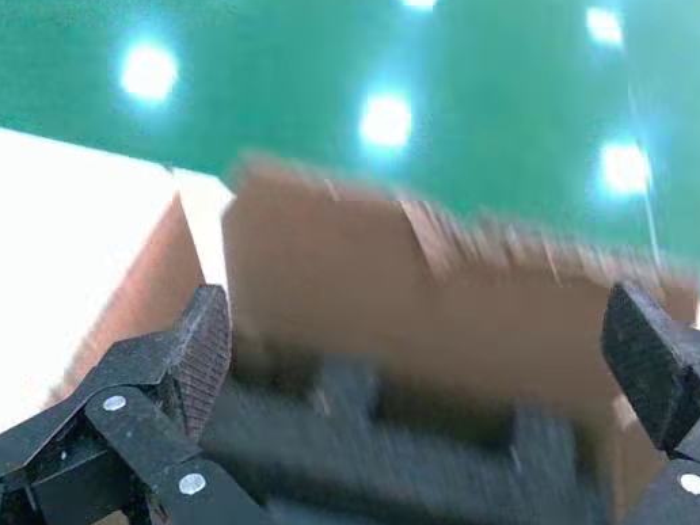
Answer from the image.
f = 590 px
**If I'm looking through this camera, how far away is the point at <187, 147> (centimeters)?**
Approximately 51.3 centimeters.

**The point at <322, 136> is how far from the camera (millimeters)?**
It's about 528 millimeters away.

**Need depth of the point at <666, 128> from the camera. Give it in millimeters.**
It's about 559 millimeters away.

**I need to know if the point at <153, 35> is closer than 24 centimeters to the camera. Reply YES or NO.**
NO

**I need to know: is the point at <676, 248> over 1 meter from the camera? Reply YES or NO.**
NO

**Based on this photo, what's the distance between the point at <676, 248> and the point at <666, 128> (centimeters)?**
Around 14.3 centimeters, point to point.

